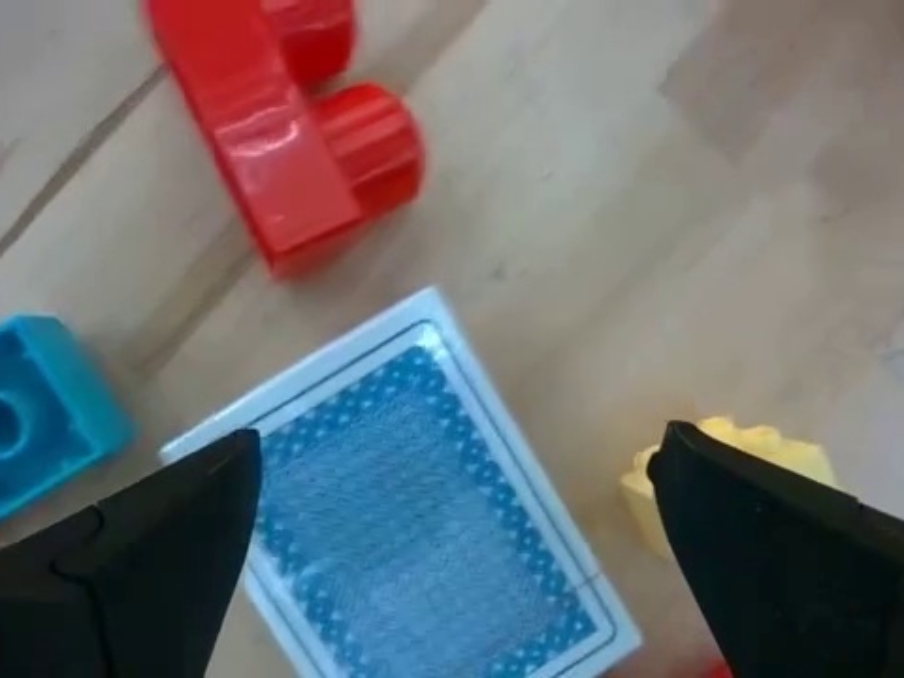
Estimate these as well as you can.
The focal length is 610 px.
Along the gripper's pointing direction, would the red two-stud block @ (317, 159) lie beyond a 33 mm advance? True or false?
false
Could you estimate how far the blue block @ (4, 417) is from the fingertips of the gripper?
approximately 89 mm
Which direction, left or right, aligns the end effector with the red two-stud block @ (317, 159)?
left
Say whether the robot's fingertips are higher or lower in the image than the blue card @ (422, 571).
higher
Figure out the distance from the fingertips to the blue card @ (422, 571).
approximately 34 mm
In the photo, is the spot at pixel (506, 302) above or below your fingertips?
above
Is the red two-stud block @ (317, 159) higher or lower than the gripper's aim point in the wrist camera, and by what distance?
49 mm up
